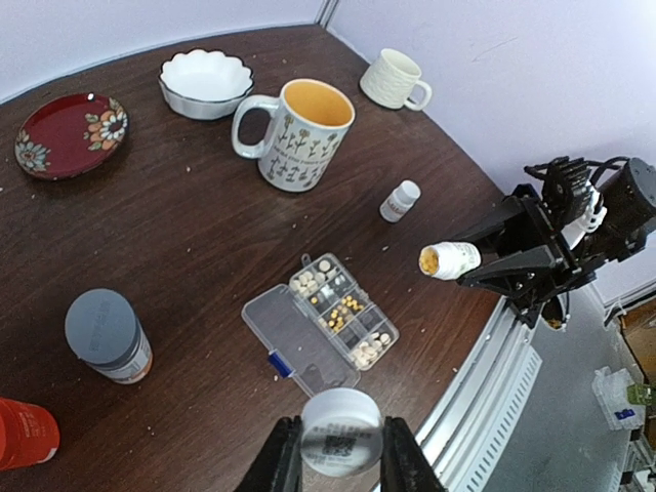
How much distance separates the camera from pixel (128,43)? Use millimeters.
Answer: 445 millimeters.
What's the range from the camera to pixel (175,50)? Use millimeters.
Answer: 489 millimeters.
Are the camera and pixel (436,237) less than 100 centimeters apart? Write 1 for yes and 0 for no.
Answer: 1
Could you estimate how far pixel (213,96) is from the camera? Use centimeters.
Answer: 45.8 centimeters.
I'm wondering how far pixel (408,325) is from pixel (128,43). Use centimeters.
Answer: 63.9 centimeters.
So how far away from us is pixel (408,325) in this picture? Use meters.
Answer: 0.412 meters.
